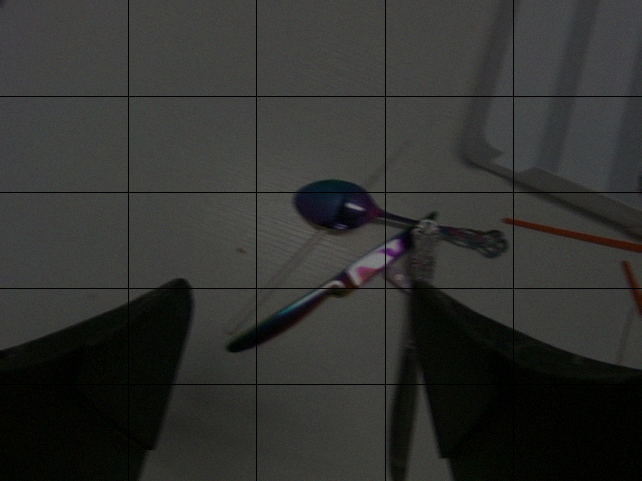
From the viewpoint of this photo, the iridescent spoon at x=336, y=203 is 333 millimeters away.
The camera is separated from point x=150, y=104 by 330 millimeters.
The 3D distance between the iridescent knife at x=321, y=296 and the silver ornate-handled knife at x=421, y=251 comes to 99 millimeters.
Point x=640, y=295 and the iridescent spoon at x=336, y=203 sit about 320 millimeters from each other.
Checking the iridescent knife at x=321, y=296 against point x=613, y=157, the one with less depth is the iridescent knife at x=321, y=296.
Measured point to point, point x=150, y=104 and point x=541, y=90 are 372 millimeters apart.
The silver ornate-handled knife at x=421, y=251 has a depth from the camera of 352 millimeters.
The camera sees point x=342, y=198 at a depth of 333 millimeters.
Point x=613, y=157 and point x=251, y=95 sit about 363 millimeters from each other.
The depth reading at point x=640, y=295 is 386 millimeters.
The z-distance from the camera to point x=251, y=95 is 345 millimeters.
